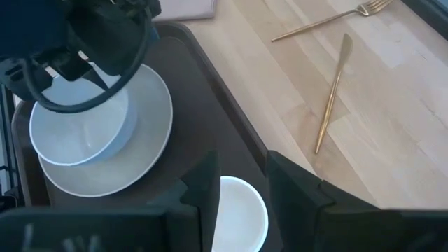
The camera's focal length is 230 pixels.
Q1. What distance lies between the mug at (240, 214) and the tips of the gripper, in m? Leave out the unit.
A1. 0.160

